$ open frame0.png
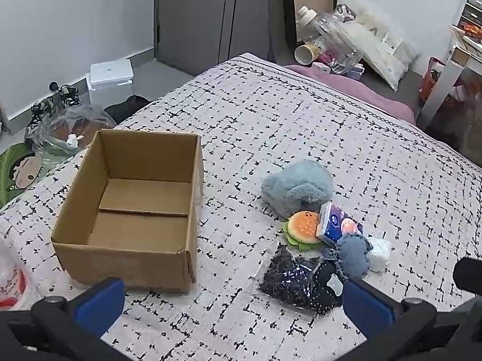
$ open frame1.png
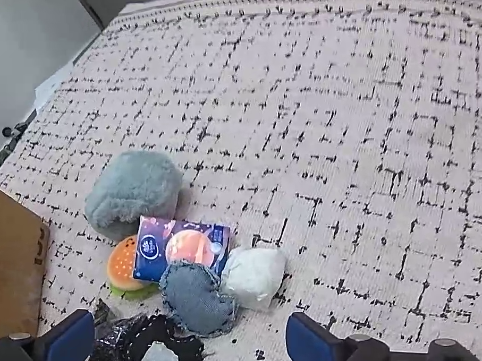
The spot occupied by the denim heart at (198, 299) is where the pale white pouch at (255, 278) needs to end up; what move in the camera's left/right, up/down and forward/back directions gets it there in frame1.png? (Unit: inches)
left by 1.5; down by 0.6; forward by 0.4
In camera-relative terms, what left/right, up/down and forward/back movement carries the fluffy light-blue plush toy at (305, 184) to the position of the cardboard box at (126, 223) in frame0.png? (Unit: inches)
left by 9.6; down by 2.1; forward by 0.6
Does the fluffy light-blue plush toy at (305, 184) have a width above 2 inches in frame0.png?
Yes
